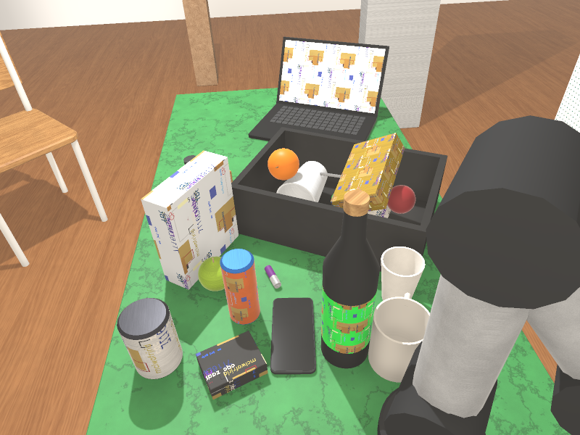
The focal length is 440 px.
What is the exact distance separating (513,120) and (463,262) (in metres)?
0.125

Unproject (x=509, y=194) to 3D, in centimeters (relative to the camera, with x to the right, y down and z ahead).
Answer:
(13.6, -1.4, 27.0)

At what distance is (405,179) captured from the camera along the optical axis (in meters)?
0.971

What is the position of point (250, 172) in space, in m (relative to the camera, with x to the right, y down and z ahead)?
(-0.081, -0.093, 0.897)

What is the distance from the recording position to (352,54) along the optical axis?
1272 millimetres

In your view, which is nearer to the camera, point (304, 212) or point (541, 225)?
point (541, 225)

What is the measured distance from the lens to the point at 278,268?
841mm

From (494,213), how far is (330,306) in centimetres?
34.4

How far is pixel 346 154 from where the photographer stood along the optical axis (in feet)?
3.255

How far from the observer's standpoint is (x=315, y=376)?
2.174ft

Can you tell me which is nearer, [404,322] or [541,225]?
[541,225]

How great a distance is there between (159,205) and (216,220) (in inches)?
5.95

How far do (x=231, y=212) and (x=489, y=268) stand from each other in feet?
2.015

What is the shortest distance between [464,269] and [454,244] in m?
0.023

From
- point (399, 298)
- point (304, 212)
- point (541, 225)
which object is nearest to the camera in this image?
point (541, 225)

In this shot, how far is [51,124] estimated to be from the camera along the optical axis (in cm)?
186.9

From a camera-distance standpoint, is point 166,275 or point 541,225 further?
point 166,275

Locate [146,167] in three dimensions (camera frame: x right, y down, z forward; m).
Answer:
(-0.802, -0.282, 2.440)

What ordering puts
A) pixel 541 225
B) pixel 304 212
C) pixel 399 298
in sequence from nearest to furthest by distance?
1. pixel 541 225
2. pixel 399 298
3. pixel 304 212

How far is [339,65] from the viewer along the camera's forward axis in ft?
4.238

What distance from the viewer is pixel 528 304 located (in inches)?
12.17

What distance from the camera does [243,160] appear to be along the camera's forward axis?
1.149 meters

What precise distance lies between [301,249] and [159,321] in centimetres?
34.3
